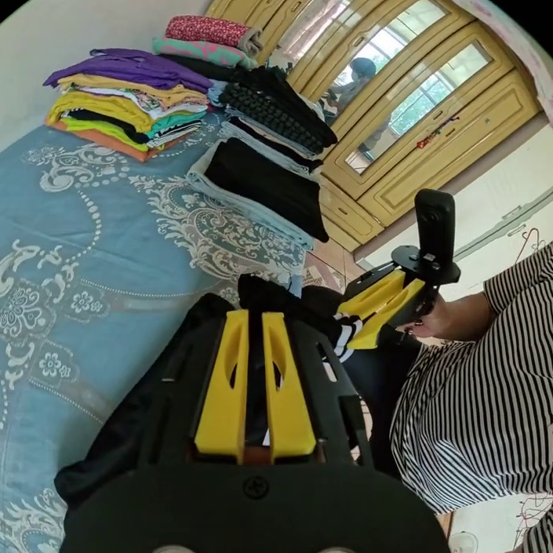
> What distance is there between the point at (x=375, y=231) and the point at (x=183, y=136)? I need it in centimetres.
183.4
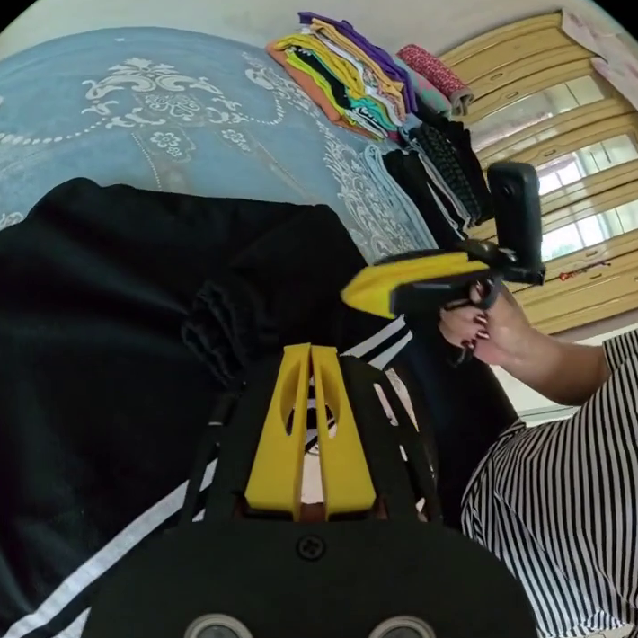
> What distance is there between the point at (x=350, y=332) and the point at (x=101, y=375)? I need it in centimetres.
29.7
